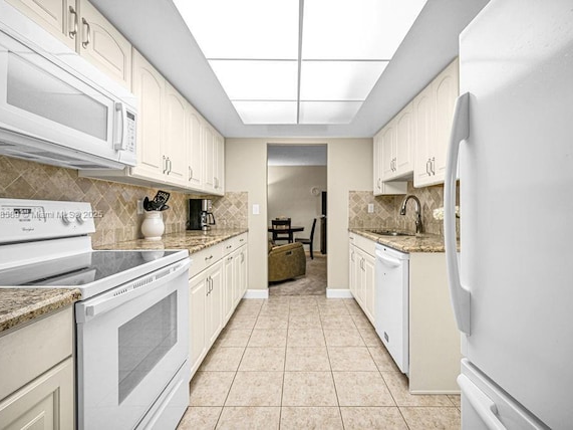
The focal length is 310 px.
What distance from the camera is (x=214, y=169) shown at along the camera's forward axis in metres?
3.60

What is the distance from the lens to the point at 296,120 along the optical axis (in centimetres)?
322

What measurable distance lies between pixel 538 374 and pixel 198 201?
339 centimetres

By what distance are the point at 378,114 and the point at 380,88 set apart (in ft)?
2.07

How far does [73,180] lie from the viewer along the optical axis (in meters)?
1.76

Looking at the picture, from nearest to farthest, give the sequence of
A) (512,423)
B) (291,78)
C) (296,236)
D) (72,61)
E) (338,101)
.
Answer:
1. (512,423)
2. (72,61)
3. (291,78)
4. (338,101)
5. (296,236)

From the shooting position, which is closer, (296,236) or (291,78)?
(291,78)

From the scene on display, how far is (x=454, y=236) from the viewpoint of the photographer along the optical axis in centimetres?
83

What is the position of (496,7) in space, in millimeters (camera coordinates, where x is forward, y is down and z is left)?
(698, -474, -481)

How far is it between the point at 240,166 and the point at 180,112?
1638 mm

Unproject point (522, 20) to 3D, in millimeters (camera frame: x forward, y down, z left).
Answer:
(611, -390, -474)

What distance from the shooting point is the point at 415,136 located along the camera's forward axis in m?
2.61

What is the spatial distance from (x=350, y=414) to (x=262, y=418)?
0.48 meters

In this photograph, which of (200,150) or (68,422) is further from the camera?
(200,150)

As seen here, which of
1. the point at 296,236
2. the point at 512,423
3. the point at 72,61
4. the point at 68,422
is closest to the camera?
the point at 512,423

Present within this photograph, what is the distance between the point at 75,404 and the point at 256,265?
325 cm

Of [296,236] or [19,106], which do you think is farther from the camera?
[296,236]

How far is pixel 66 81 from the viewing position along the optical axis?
3.87 ft

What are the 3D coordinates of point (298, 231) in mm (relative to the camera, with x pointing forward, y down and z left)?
(7940, 427, -314)

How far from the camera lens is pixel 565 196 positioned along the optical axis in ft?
1.66

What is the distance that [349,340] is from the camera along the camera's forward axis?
2659mm

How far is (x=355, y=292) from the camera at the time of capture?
3602mm

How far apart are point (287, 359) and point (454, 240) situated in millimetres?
1846
